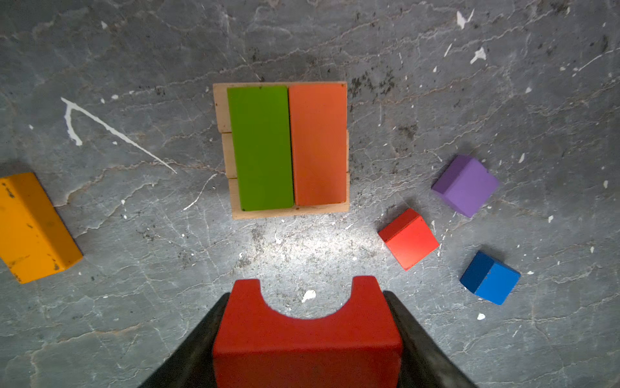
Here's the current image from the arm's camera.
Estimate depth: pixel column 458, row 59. Roughly 0.142 m.
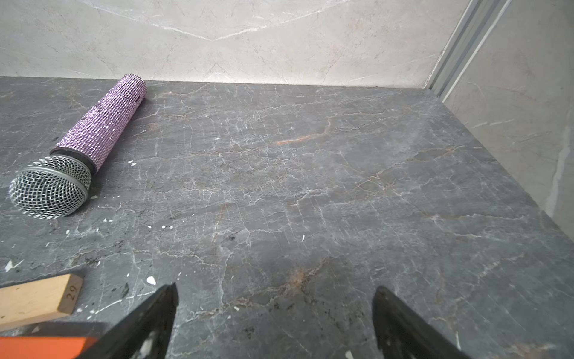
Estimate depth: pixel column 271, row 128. Roughly 0.299 m.
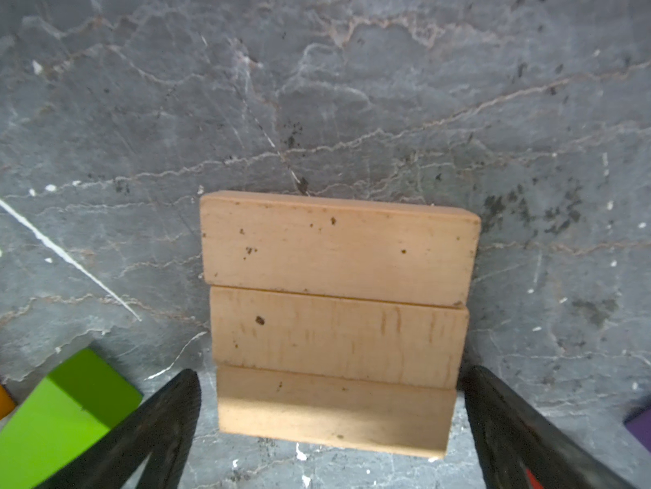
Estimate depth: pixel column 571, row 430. Roughly 0.099 m.
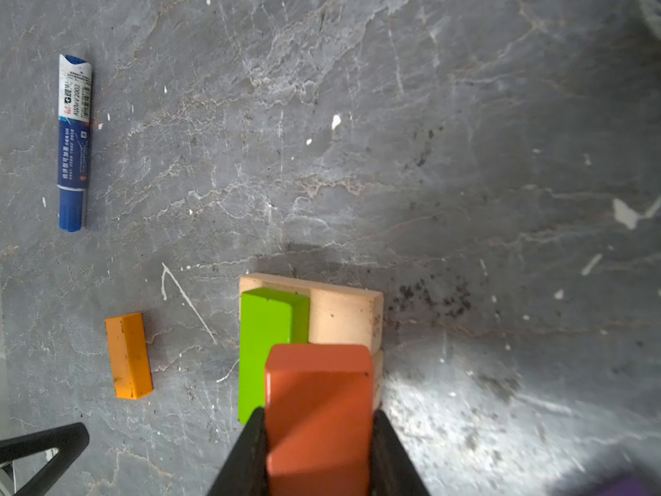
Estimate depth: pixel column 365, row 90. Roughly 0.134 m.
